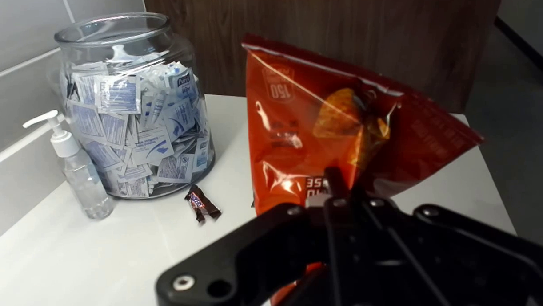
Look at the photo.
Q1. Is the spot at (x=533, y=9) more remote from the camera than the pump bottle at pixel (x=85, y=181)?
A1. Yes

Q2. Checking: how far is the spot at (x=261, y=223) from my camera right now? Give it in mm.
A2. I'd say 112 mm.

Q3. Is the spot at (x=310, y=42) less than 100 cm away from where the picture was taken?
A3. Yes

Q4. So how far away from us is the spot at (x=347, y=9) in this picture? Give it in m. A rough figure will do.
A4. The depth is 0.69 m.

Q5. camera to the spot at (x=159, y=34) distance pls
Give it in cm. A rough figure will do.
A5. The camera is 49 cm from the spot at (x=159, y=34).

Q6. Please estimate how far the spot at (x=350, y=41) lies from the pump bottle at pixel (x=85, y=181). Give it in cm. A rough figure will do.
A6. The distance is about 59 cm.

